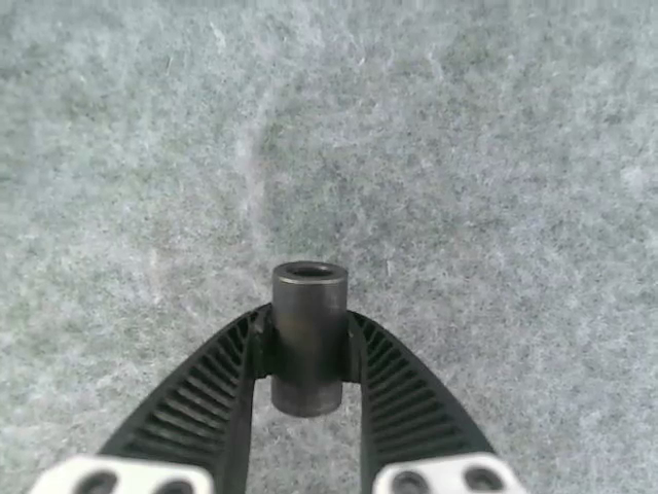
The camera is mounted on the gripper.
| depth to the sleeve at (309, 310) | 5 inches. |
